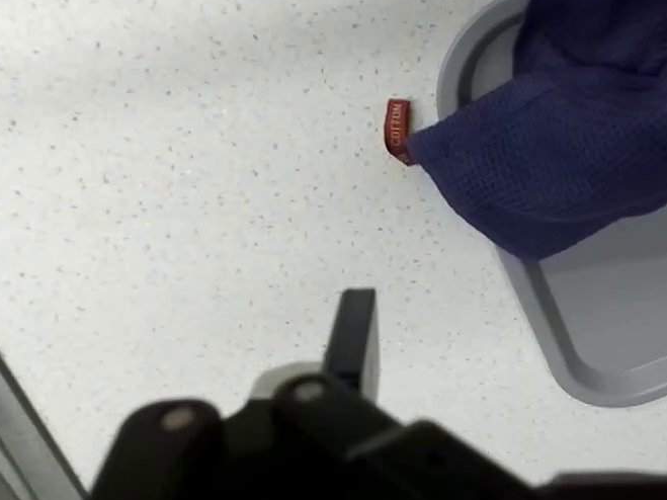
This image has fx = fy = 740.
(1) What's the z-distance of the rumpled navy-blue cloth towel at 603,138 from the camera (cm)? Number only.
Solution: 33.3
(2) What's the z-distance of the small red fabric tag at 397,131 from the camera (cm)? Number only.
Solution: 40.3
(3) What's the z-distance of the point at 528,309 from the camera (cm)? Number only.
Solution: 45.3
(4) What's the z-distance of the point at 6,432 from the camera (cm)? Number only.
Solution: 52.9
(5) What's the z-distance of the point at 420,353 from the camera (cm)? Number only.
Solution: 49.3
